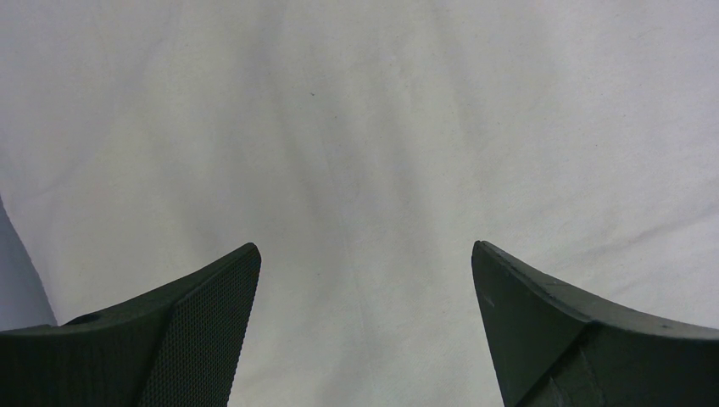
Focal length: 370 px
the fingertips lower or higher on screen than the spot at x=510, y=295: higher
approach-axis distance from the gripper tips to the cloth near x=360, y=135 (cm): 11.3
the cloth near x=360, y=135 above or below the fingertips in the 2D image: above
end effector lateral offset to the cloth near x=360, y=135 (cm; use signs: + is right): -0.4
